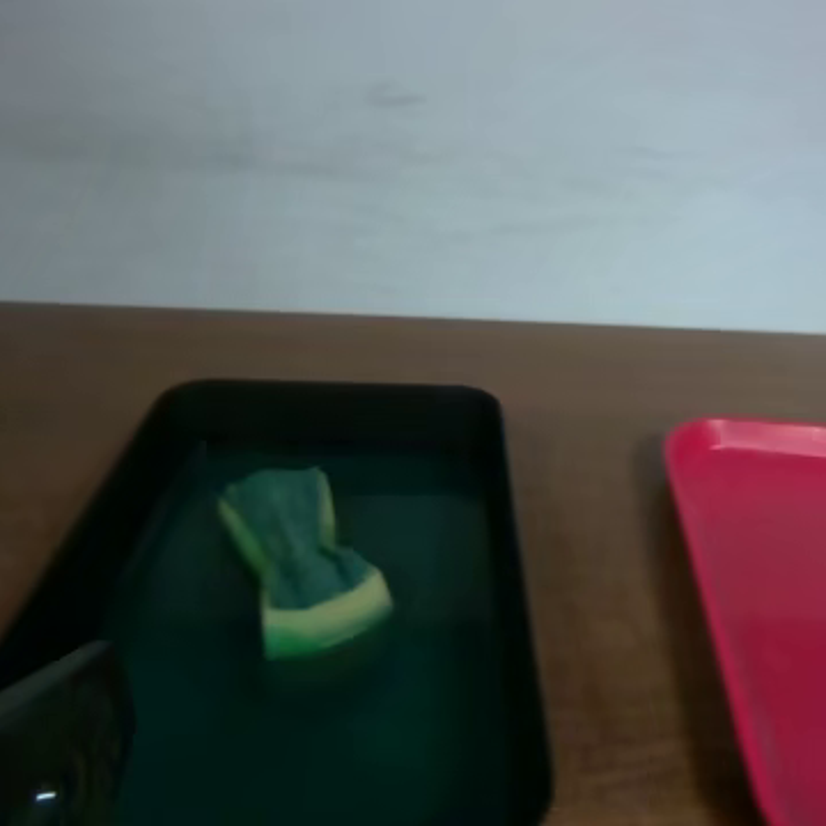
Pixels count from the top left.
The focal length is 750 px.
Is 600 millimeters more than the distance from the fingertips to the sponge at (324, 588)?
yes

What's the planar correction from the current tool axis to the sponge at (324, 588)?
73 millimeters to the left / 127 millimeters down

